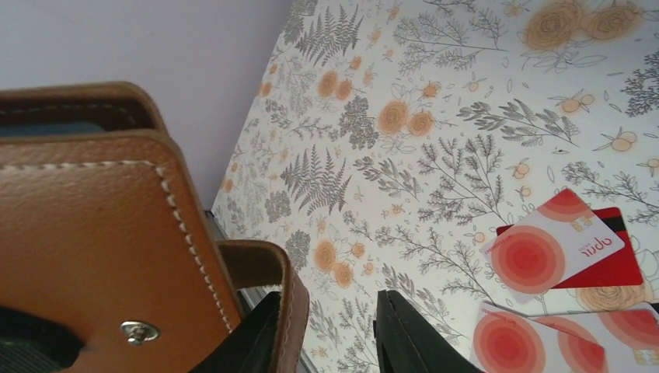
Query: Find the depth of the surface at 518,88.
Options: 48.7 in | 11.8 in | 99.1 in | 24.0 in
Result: 11.8 in
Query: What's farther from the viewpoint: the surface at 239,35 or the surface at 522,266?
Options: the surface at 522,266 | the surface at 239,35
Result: the surface at 239,35
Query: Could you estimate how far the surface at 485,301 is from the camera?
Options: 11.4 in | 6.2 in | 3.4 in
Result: 11.4 in
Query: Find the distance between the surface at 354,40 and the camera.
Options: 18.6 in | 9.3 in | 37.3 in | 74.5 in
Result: 18.6 in
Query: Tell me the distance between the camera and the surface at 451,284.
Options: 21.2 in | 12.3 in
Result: 12.3 in
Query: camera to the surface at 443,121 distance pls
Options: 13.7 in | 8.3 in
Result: 13.7 in
